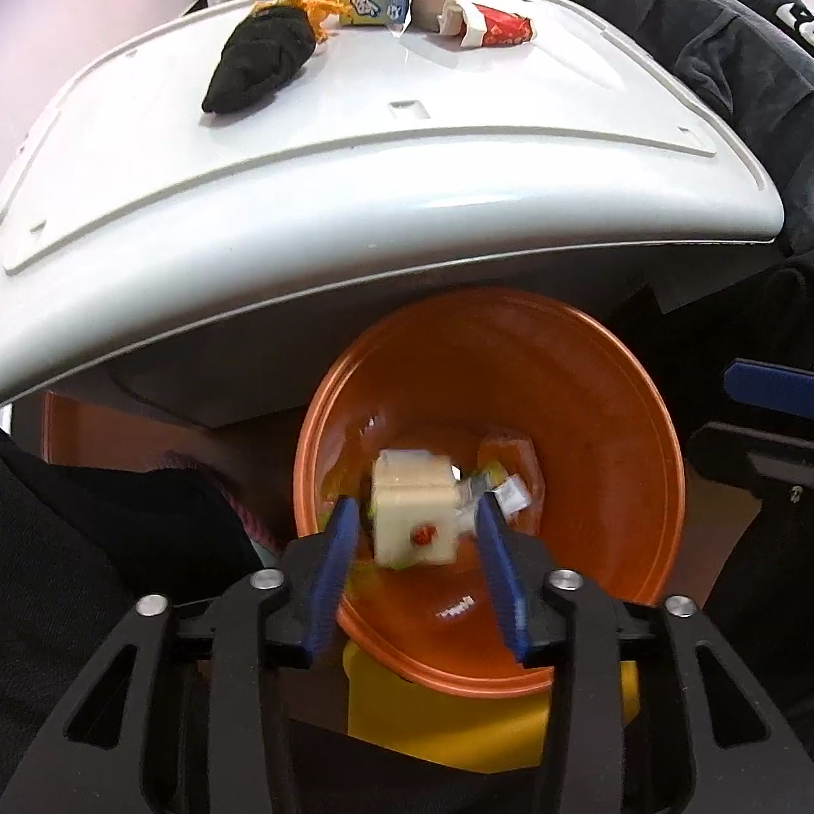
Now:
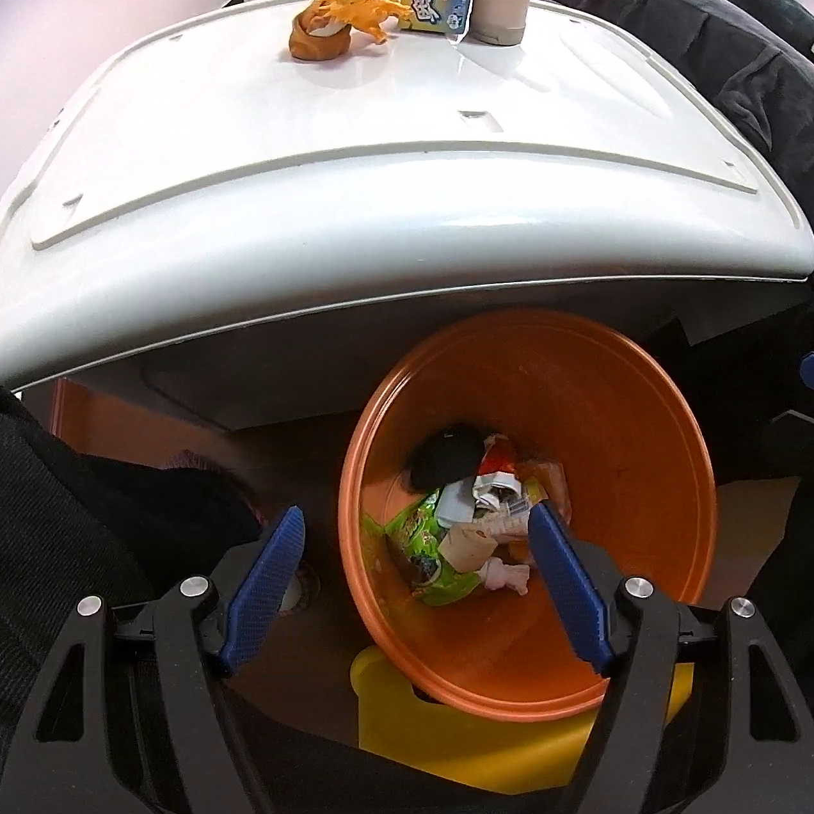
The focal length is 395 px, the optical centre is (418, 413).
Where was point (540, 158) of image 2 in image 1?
[472, 141]
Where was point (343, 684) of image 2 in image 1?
[334, 667]
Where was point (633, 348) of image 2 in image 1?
[588, 322]
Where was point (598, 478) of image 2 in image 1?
[570, 453]
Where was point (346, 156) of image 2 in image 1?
[280, 160]
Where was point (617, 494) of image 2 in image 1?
[588, 469]
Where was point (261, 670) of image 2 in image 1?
hidden
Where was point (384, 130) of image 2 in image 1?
[318, 130]
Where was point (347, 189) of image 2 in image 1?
[279, 192]
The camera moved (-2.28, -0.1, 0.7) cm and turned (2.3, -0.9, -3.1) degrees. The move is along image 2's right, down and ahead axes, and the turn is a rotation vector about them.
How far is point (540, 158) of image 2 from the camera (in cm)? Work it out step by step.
In image 1: (472, 141)
Lens distortion: too large to triangulate
Depth by eye ≈ 15.3 cm
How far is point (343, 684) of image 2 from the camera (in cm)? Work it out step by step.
In image 1: (334, 667)
Lens distortion: too large to triangulate
Depth by eye ≈ 38.8 cm
